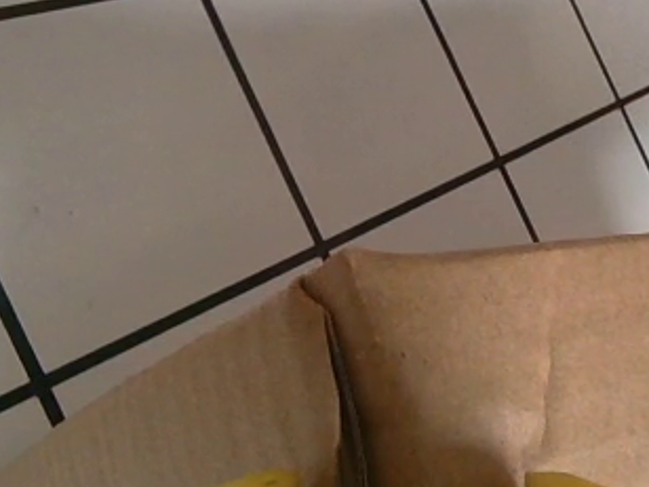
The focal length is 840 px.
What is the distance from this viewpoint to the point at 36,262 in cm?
23.2

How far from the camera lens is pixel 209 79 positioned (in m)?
0.275

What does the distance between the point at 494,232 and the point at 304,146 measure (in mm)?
89

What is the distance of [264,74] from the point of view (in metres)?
0.287

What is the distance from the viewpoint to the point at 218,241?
263 millimetres

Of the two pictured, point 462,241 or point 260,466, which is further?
point 462,241

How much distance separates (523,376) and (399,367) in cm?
1.8

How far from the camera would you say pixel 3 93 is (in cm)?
23.8

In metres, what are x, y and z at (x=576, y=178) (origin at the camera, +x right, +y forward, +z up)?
(0.113, 0.366, 0.029)

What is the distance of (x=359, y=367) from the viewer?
89mm

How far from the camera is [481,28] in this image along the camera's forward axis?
0.355m

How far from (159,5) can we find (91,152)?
58 millimetres

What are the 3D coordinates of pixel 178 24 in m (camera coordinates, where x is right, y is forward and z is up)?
(-0.047, 0.273, 0.071)

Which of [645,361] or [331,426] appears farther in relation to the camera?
[645,361]

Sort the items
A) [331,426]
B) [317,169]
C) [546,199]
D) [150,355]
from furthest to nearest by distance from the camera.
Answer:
[546,199], [317,169], [150,355], [331,426]

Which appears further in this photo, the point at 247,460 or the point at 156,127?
the point at 156,127

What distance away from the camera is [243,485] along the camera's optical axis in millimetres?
88

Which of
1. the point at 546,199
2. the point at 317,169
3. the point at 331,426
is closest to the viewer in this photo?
the point at 331,426

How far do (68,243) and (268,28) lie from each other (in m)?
0.106

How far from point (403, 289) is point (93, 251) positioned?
0.167 m

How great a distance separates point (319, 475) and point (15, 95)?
0.605ft

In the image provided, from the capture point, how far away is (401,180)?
1.014ft

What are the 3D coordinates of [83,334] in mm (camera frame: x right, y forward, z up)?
(-65, 234, -24)
